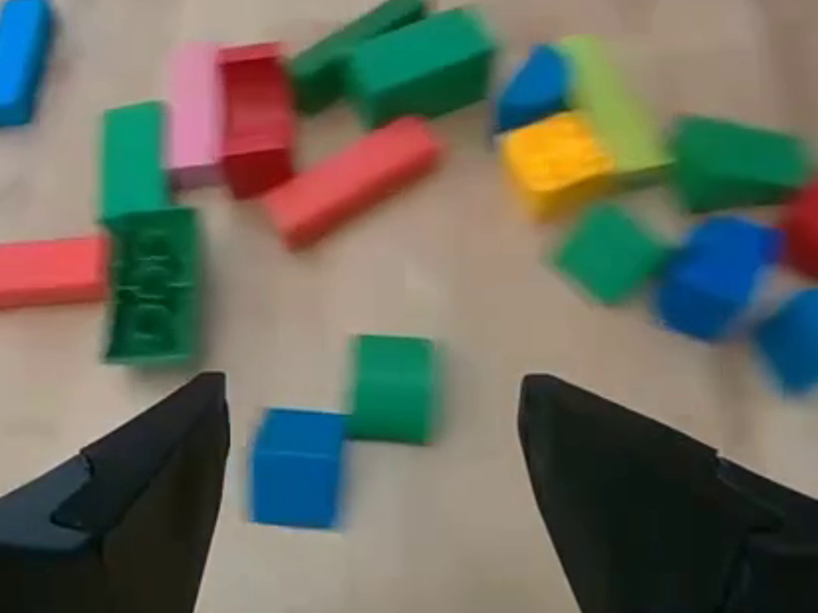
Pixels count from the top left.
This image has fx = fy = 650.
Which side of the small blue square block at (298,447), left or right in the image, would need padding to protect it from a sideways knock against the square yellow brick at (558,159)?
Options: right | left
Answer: right
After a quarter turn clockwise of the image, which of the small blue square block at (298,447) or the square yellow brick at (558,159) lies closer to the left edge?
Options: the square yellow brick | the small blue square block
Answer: the small blue square block
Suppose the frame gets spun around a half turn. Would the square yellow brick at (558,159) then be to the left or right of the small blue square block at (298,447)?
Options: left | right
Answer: left
